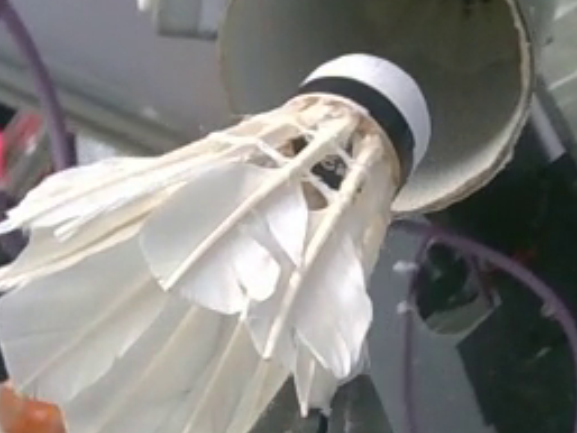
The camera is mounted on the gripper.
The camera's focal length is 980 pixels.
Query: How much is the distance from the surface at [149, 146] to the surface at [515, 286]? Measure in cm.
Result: Roughly 39.9 centimeters.
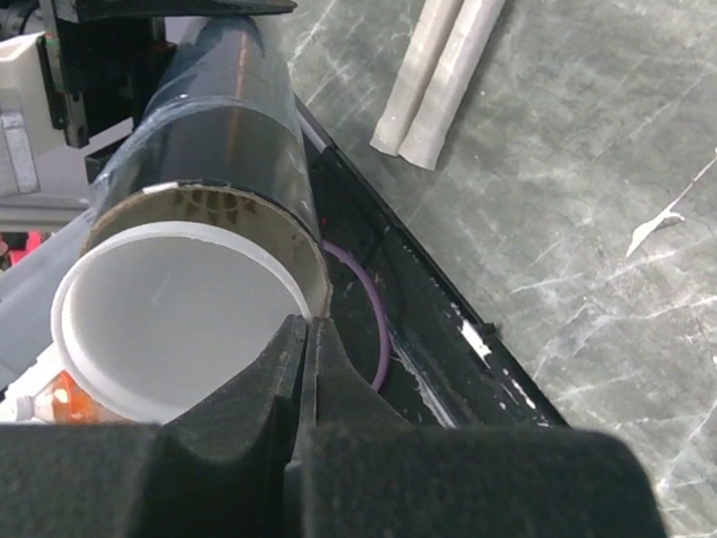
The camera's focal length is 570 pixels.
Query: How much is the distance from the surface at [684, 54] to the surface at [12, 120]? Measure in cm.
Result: Roughly 33.5 centimeters.
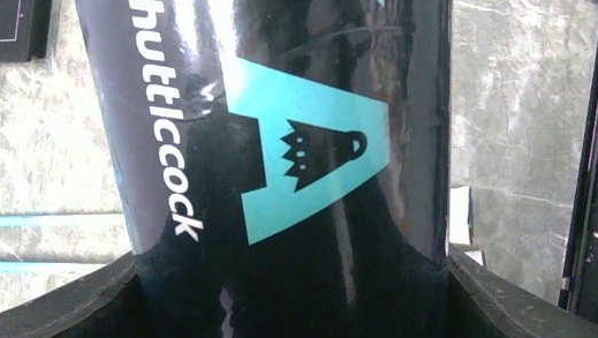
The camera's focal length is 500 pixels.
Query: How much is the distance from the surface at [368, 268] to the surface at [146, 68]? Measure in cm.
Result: Roughly 4.4 centimeters.
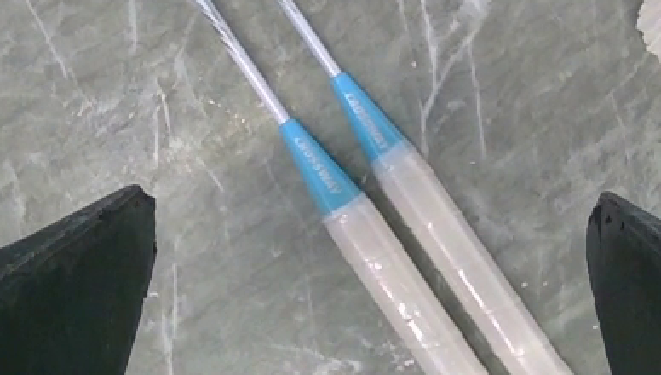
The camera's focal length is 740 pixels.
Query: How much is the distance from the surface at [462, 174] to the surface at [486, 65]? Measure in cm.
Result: Roughly 5.7 centimeters.
